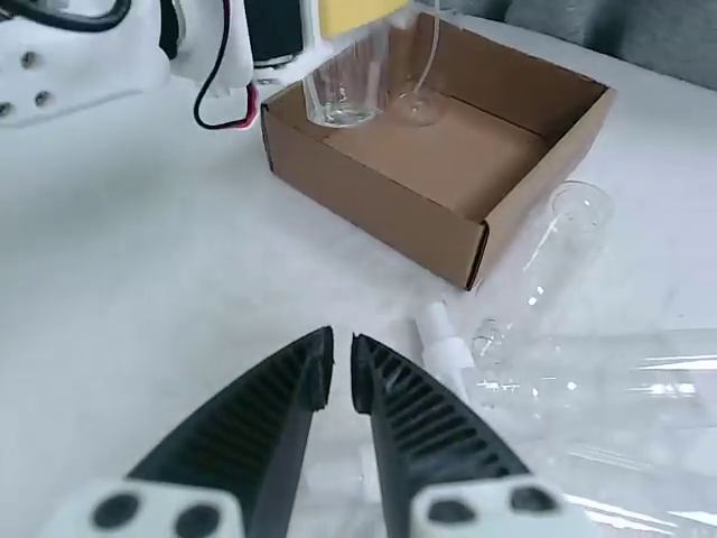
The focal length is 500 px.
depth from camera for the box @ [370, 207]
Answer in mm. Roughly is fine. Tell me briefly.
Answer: 282 mm.
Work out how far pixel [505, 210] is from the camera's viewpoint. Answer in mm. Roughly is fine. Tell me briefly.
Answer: I'd estimate 244 mm.
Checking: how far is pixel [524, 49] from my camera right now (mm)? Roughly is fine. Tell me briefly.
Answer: It's 428 mm away.
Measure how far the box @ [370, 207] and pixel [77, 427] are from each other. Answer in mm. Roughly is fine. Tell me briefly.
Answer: Close to 177 mm.
